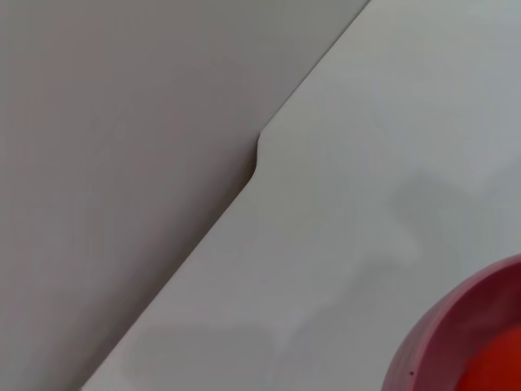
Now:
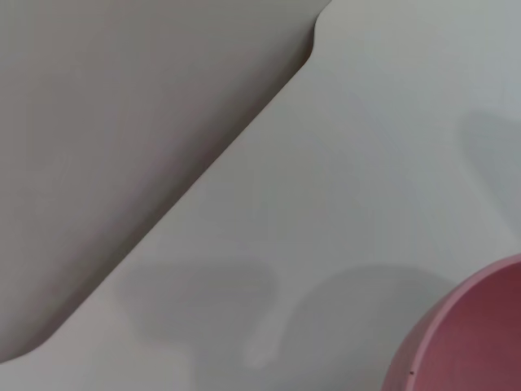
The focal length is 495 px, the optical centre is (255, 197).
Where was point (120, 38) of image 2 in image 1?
[46, 202]
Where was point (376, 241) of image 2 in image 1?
[322, 369]
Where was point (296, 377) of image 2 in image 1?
out of view
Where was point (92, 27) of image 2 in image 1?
[14, 199]
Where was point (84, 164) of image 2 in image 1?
[18, 321]
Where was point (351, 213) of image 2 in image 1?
[296, 339]
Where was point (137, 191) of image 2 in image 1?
[81, 331]
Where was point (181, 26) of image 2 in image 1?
[113, 176]
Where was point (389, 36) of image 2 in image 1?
[326, 151]
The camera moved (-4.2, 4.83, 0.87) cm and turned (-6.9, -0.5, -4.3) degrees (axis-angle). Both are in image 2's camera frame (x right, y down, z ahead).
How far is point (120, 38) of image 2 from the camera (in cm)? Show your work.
Match in image 1: (46, 202)
Lens distortion: small
Without the rotation = (46, 202) rotated by (6.9, 0.5, 4.3) degrees = (52, 127)
Parallax in y = 127 - 38 = 89 px
Pixels from centre = 127 - 197 = -70 px
Depth = (focal length * move down - pixels from centre * move ahead) / parallax = (495 * 4.83 - (-70) * 0.87) / 89 = (2390.85 - (-60.9)) / 89 = 2451.75 / 89 = 27.5 cm
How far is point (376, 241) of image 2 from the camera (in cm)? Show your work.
Match in image 1: (322, 369)
Lens distortion: small
Without the rotation = (322, 369) rotated by (6.9, 0.5, 4.3) degrees = (314, 309)
Parallax in y = 309 - 241 = 68 px
Pixels from centre = 309 - 197 = 112 px
Depth = (focal length * move down - pixels from centre * move ahead) / parallax = (495 * 4.83 - 112 * 0.87) / 68 = (2390.85 - 97.44) / 68 = 2293.41 / 68 = 33.7 cm
